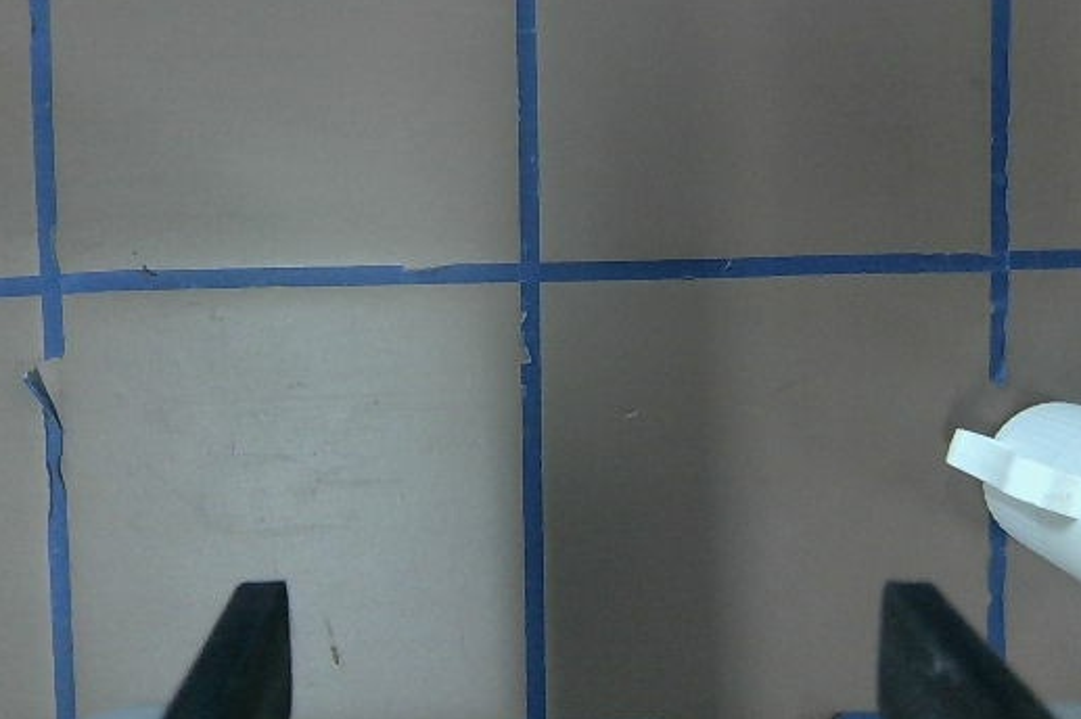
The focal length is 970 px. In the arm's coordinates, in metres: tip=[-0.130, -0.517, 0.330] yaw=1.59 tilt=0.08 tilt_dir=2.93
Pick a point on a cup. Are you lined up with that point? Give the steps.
Cup: at (1071, 473)
Going straight down, the gripper lands at: (518, 351)
Gap right in the picture ≈ 0.236 m
Gap up in the picture ≈ -0.048 m
Picture right, in the arm's axes = (cos(yaw), sin(yaw)) = (cos(1.59), sin(1.59)) = (-0.019, 1.000)
Picture up, in the arm's axes = (-sin(yaw), cos(yaw)) = (-1.000, -0.019)
Move = gap right * picture right + gap up * picture up = 0.236 * (-0.019, 1.000) + (-0.048) * (-1.000, -0.019) = (0.044, 0.237) m
Goal = tip + move = (-0.130, -0.517) + (0.044, 0.237) = (-0.086, -0.280) m
Length of the move = sqrt(0.044^2 + 0.237^2) = 0.241 m
Lined up (within 0.02 m)? 0.241 >= 0.02, so no
